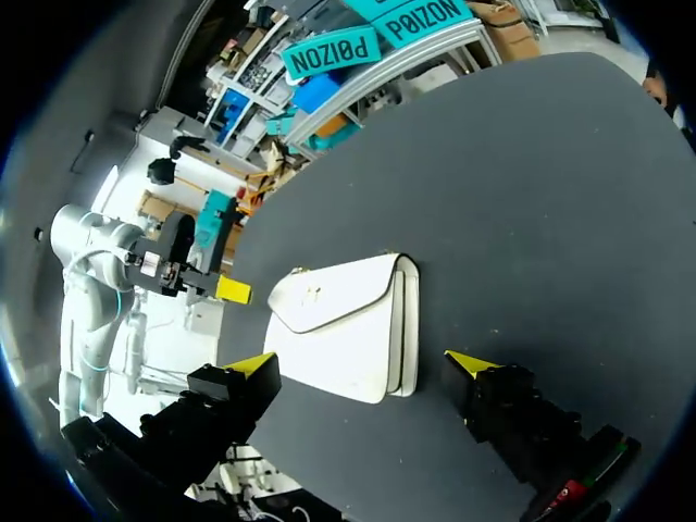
In camera coordinates, the spot at (452, 431) has a depth of 6.3in.
The vector from the spot at (186, 143) to the spot at (332, 237) has a length of 135.8in.
The distance from the spot at (312, 252) to the spot at (460, 396) is 13.7in.
Straight-line distance, the spot at (399, 313) to the spot at (452, 431): 4.9in.
